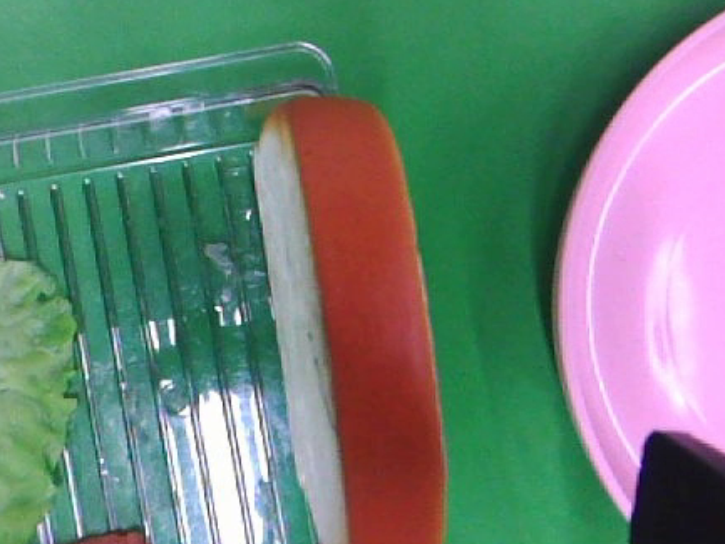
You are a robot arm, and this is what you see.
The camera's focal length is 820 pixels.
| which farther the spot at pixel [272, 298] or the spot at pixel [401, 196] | The spot at pixel [272, 298] |
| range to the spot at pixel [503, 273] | 28.0 cm |
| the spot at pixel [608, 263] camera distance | 26.8 cm |
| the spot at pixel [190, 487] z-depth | 27.0 cm |
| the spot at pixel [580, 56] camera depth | 28.3 cm |
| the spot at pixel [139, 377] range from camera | 26.9 cm |
